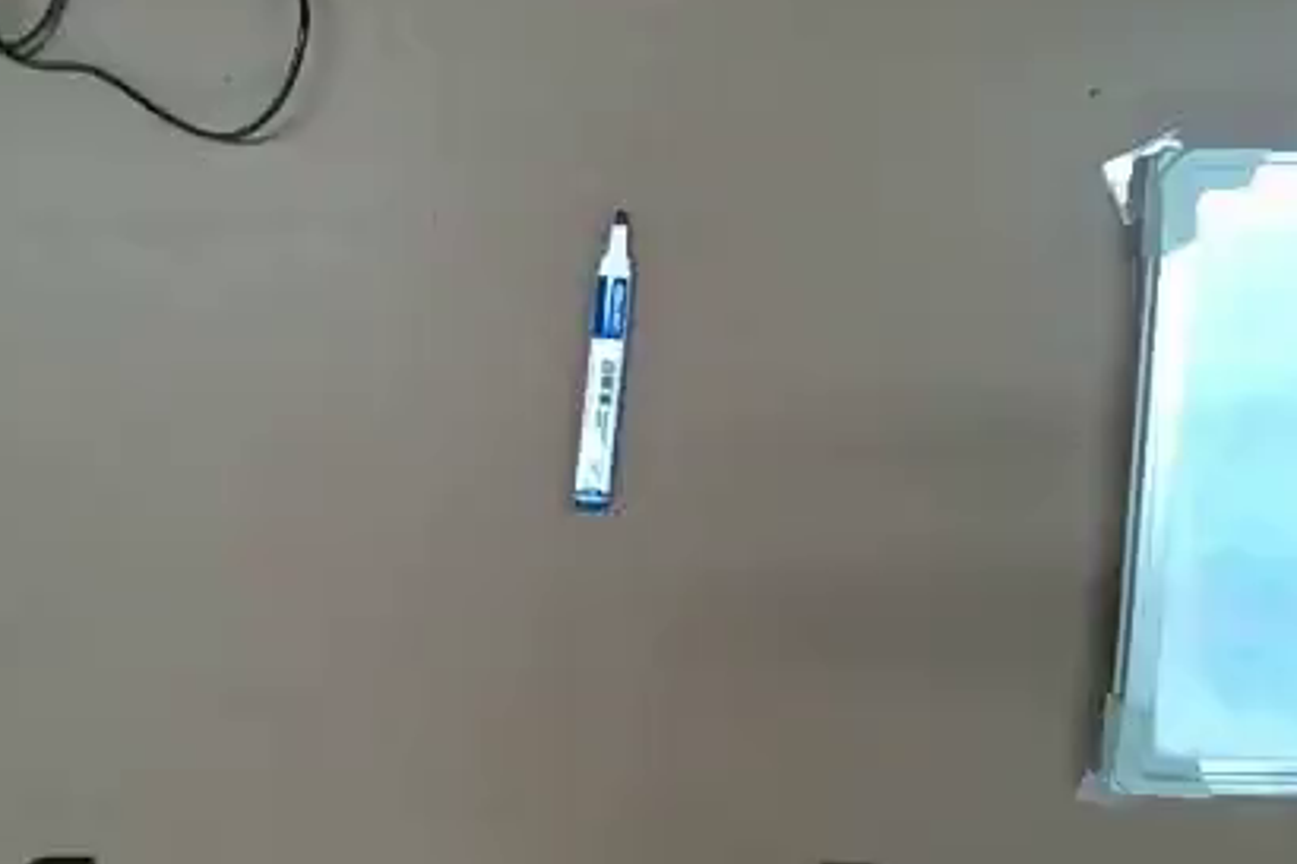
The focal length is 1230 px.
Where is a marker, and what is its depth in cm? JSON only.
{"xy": [599, 371], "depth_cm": 56.2}
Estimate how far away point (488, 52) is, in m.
0.554
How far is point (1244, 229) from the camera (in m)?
0.538
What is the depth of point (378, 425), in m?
0.580
